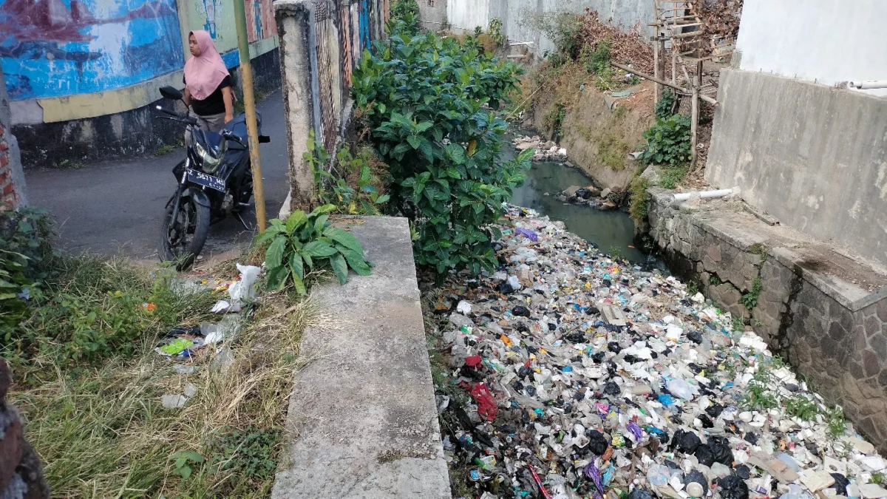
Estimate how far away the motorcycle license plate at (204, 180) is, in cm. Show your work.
Opposite edges: (187, 174), (225, 186)
Real size ≈ 25.0 cm
Size in pixels = √((225 − 187)² + (186 − 174)²) = 40 px
Focal length ≈ 600 px
Depth = focal length × real size ÷ size in pixels = 600 × 25.0 ÷ 40 = 375.0 cm
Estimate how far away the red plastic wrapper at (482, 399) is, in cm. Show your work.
Opposite edges: (476, 382), (492, 420)
Real size ≈ 26.3 cm
Size in pixels = √((492 − 476)² + (420 − 382)²) = 41 px
Depth = focal length × real size ÷ size in pixels = 600 × 26.3 ÷ 41 = 384.9 cm
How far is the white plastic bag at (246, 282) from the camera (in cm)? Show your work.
Opposite edges: (250, 265), (242, 301)
Real size ≈ 19.2 cm
Size in pixels = √((250 − 242)² + (301 − 265)²) = 37 px
Depth = focal length × real size ÷ size in pixels = 600 × 19.2 ÷ 37 = 311.4 cm
